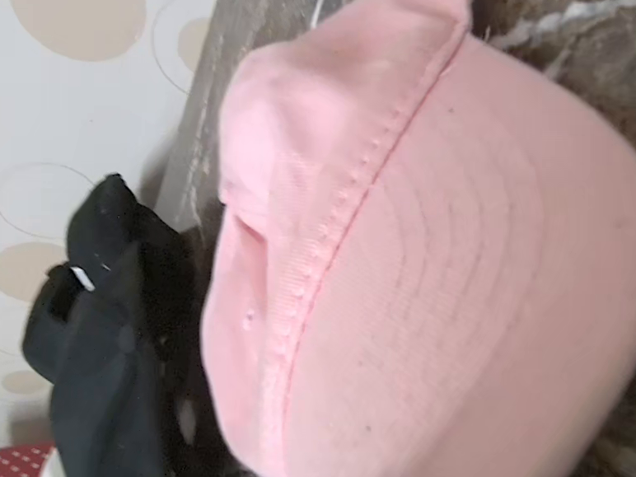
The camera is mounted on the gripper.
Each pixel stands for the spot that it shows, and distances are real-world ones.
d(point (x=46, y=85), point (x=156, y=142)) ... 11.2 centimetres.
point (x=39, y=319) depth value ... 52.3 centimetres.
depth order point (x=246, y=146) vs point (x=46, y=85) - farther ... Point (x=46, y=85).
